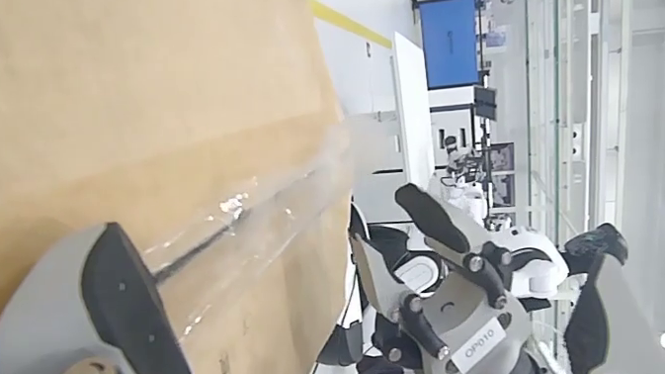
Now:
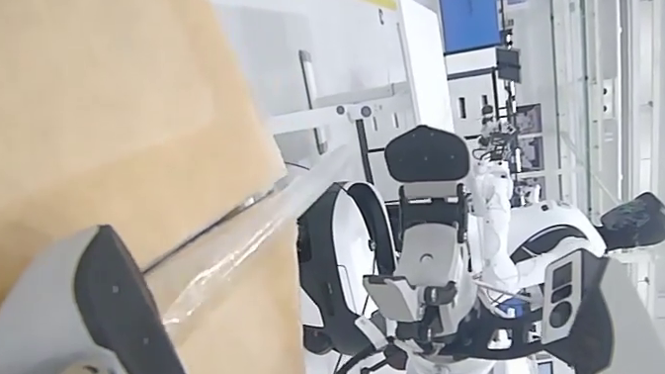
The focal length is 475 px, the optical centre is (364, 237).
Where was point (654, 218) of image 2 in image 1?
[612, 246]
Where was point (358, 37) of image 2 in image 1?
[346, 67]
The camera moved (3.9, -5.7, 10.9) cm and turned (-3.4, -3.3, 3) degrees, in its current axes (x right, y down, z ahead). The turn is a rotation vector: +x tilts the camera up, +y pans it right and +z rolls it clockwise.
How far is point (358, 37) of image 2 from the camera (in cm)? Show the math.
Match in image 1: (346, 67)
Lens distortion: small
With the camera's turn undone = (346, 67) rotated by (3.4, 3.3, -3) degrees = (363, 35)
Disparity in x = 363 - 358 = 5 px, too small to triangulate
Depth ≈ 325.0 cm
